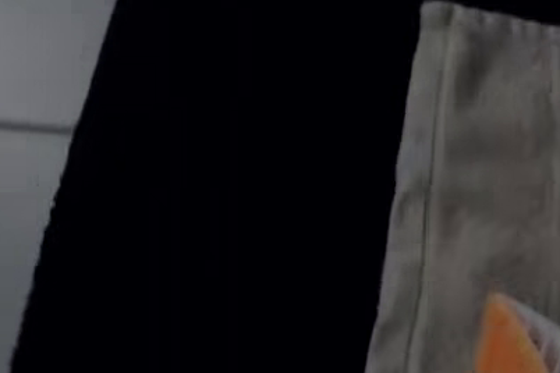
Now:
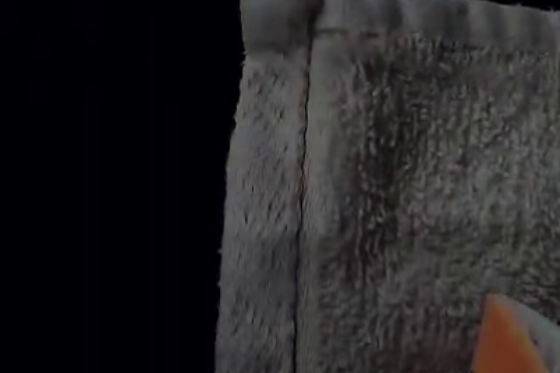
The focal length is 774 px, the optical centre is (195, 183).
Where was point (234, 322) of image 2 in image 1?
[409, 123]
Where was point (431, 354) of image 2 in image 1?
[488, 144]
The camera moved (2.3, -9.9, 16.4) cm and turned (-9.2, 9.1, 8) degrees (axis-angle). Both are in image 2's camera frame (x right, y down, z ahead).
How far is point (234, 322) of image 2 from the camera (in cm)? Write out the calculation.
In image 1: (409, 123)
Lens distortion: too large to triangulate
Depth ≈ 12.2 cm
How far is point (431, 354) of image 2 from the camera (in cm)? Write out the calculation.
In image 1: (488, 144)
Lens distortion: too large to triangulate
Depth ≈ 11.6 cm
